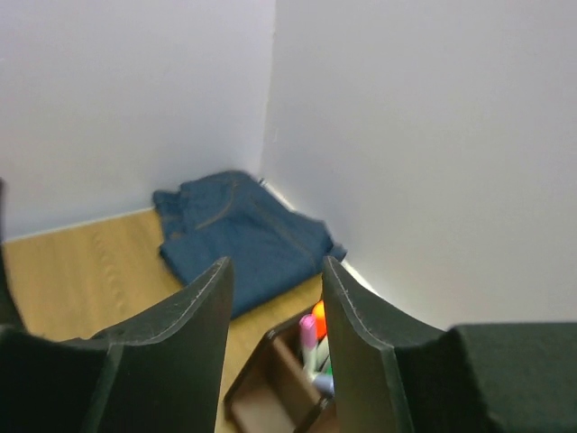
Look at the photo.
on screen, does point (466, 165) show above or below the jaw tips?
Above
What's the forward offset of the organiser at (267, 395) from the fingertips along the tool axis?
Roughly 0.015 m
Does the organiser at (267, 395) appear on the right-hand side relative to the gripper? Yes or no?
No
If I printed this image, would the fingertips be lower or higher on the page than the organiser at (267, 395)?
Higher
